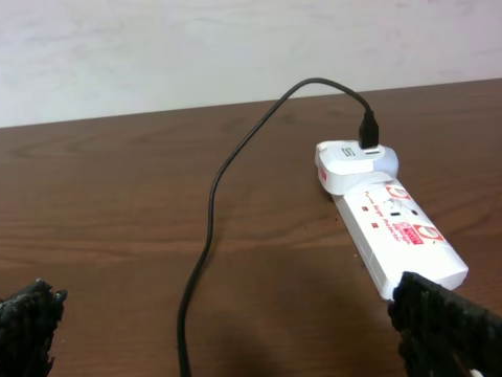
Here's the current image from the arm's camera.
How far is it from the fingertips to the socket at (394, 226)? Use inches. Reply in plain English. Something like 9.5 inches.
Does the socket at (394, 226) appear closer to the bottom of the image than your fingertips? No.
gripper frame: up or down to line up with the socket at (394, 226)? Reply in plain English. Move down.
